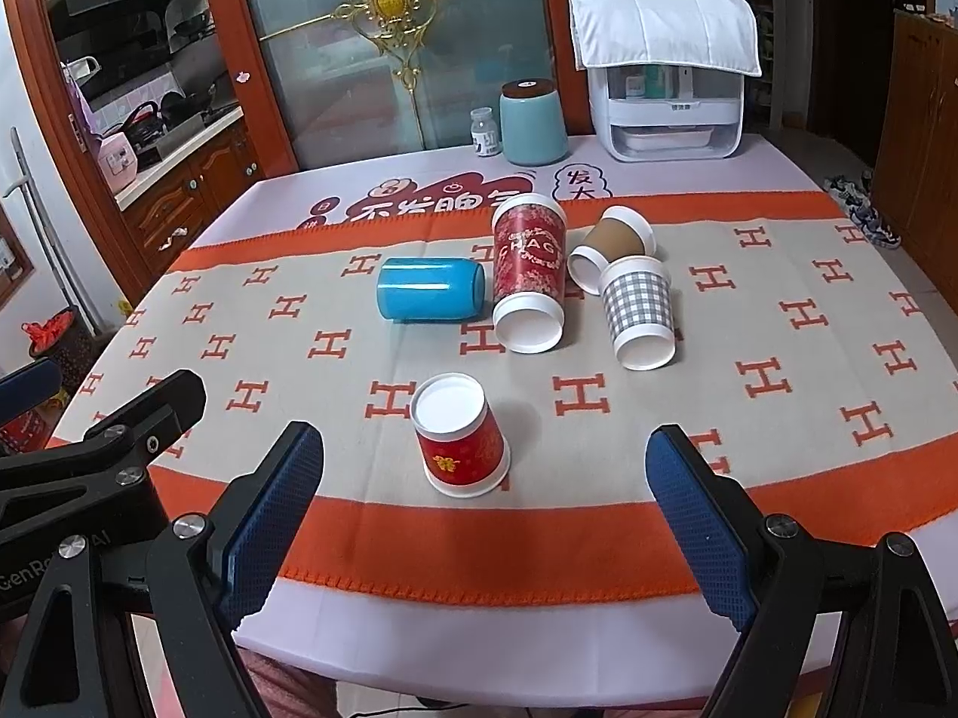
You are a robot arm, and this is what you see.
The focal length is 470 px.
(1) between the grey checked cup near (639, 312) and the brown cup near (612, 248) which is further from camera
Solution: The brown cup
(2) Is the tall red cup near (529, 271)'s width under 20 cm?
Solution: Yep
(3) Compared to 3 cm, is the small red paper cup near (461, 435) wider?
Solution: Yep
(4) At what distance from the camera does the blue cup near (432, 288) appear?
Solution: 46.9 cm
